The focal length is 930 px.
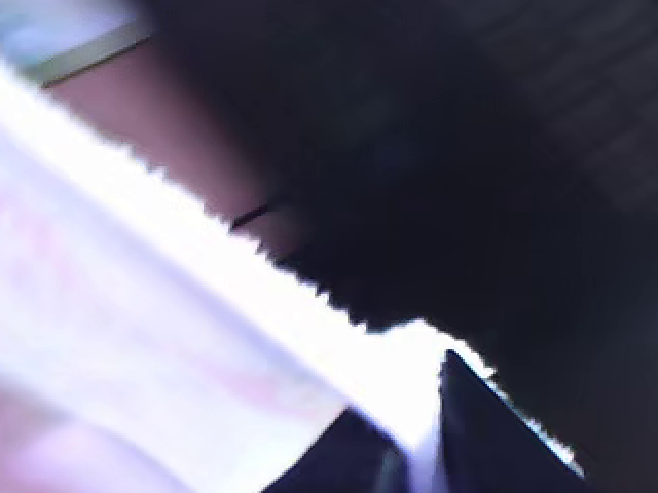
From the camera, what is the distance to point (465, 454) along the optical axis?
100 millimetres

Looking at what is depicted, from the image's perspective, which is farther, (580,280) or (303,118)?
(303,118)

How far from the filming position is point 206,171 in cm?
57.1

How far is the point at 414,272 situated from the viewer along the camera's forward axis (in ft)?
1.32

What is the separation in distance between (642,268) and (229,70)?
0.21 meters

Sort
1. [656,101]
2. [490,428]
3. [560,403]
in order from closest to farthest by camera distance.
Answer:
[490,428] < [656,101] < [560,403]

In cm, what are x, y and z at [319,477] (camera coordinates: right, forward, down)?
(-0.1, 9.5, 2.3)

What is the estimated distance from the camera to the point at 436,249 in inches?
15.19

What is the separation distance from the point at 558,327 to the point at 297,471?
0.28 metres

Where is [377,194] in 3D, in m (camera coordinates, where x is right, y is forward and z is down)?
(0.020, 0.395, -0.022)

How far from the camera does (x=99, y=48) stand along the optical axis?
57.2 cm

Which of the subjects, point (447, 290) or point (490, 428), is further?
point (447, 290)

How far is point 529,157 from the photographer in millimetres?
331

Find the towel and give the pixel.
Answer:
[52, 243]

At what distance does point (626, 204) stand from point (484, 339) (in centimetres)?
10.0

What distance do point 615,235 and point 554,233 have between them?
24 millimetres

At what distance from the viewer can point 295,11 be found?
0.38 metres

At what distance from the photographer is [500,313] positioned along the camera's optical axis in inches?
14.93
